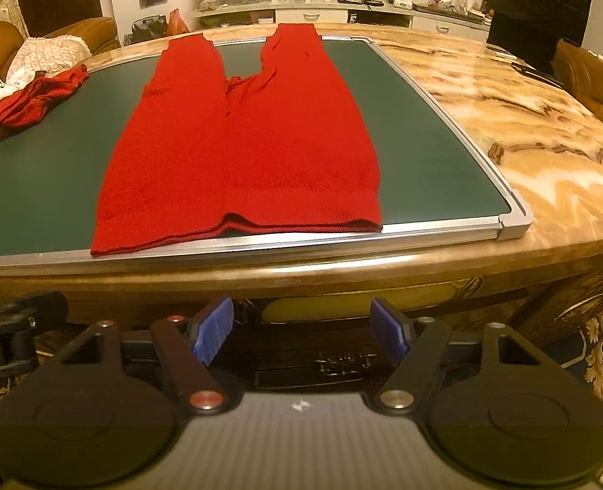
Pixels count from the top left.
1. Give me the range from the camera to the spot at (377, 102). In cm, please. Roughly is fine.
About 39 cm.
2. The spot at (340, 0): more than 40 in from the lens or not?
Yes.
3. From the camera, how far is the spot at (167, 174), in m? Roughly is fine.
About 0.28 m.
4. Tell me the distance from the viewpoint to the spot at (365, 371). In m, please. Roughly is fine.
About 0.44 m.
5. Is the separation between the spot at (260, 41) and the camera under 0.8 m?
Yes.
